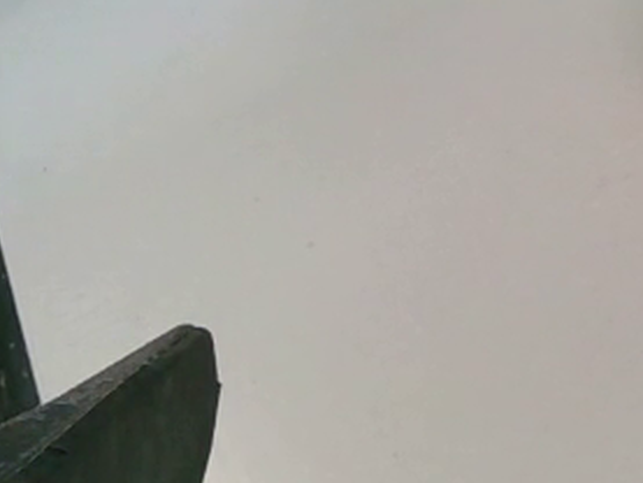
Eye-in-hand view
The depth of the spot at pixel (391, 303) is 41.7 centimeters.
The range from the camera to the spot at pixel (486, 26) is 46.1 centimeters.
Judging by eye, the spot at pixel (479, 8) is 46.7 centimeters from the camera.
Weighing the spot at pixel (567, 33) against the spot at pixel (597, 449) for camera distance, the nearer is the spot at pixel (597, 449).
The range from the camera to the spot at pixel (437, 244) is 42.1 centimeters.
